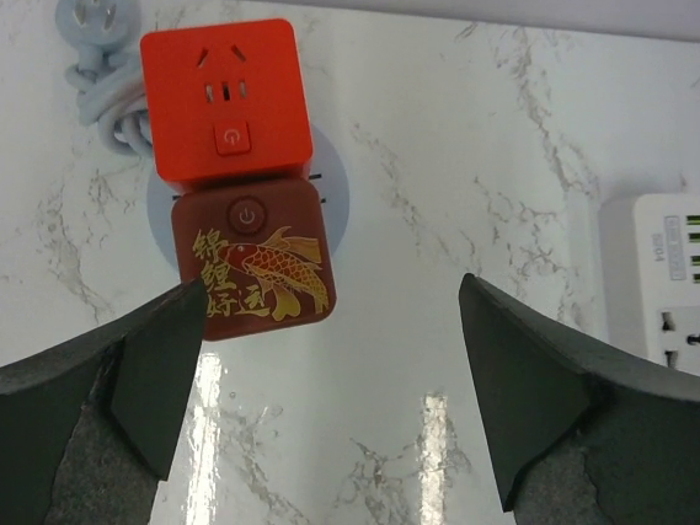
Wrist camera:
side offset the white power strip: 7 inches right
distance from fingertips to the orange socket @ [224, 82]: 4 inches
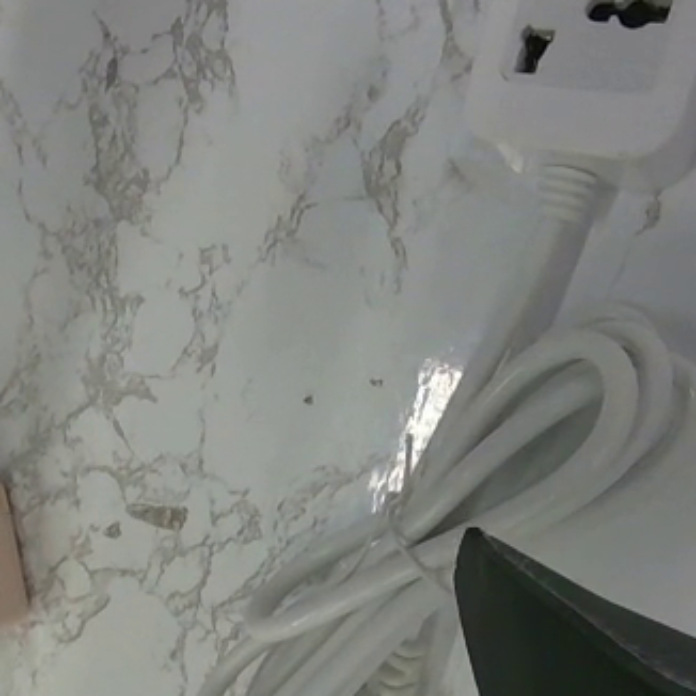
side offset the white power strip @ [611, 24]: 3 inches right
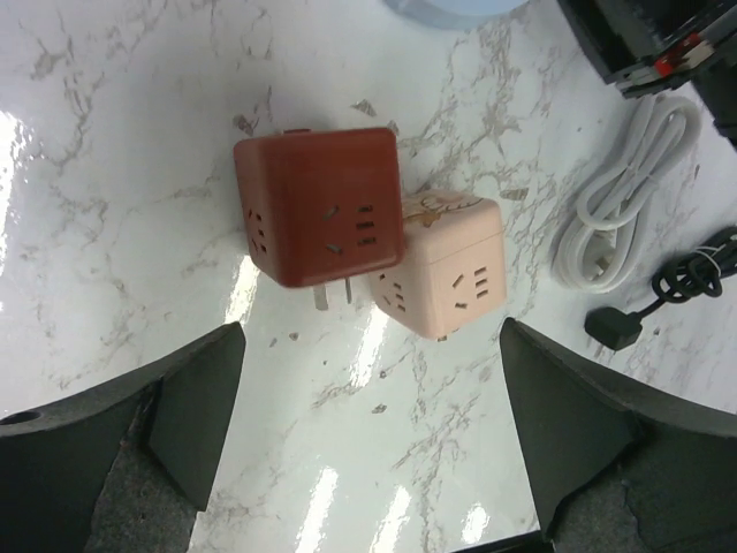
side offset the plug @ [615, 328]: 8 inches right
